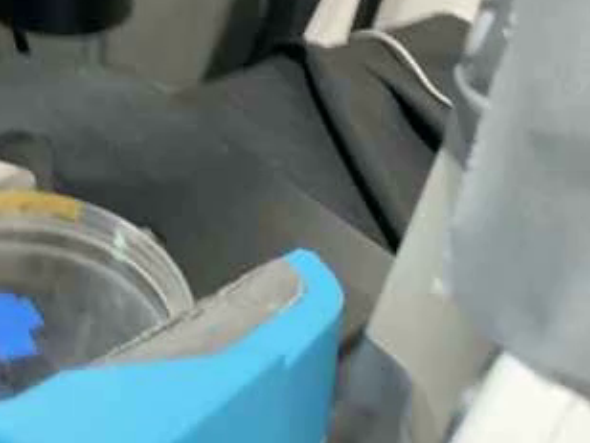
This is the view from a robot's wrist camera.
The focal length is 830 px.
<question>From the point at (541, 382), how far is the point at (382, 321)? Report lengths in centimeters. Digits only.</question>
<answer>5.5</answer>
<question>From the point at (54, 14), how far is the point at (217, 236)? Report lengths in centimeters. Digits only.</question>
<answer>10.7</answer>
<question>From the point at (585, 311), how far is the point at (251, 22)? Report lengths in centimeters. Digits only.</question>
<answer>110.4</answer>
<question>the point at (217, 236) further from lens than the point at (541, 382)
Reply YES or NO.</question>
<answer>YES</answer>
<question>Camera-to-point at (54, 14) range? Report lengths in centimeters. Digits only.</question>
<answer>20.8</answer>
<question>what depth is the point at (251, 22) at
Report lengths in centimeters. Digits only.</question>
<answer>116.5</answer>
